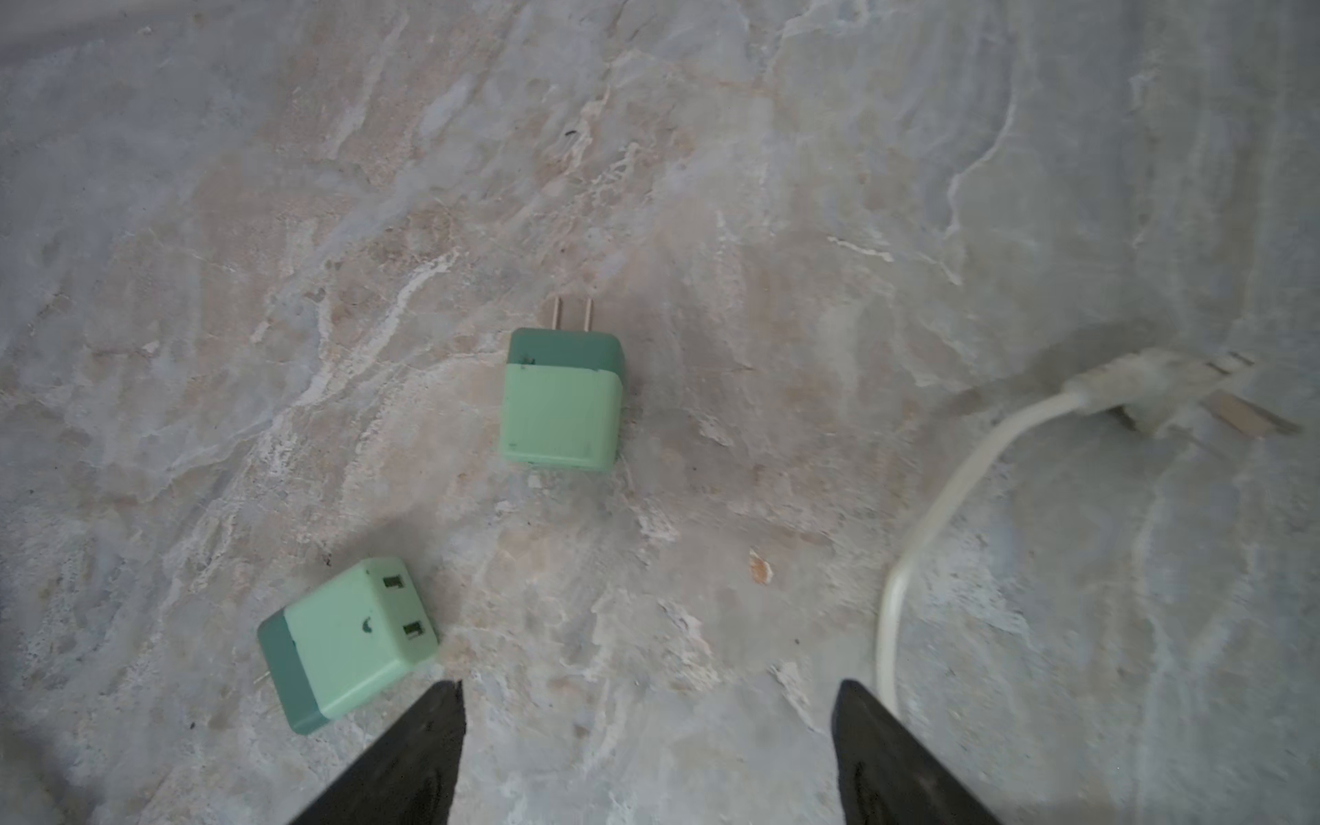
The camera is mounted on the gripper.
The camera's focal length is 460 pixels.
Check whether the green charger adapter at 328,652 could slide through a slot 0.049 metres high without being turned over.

yes

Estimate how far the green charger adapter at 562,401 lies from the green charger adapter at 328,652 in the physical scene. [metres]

0.11 metres

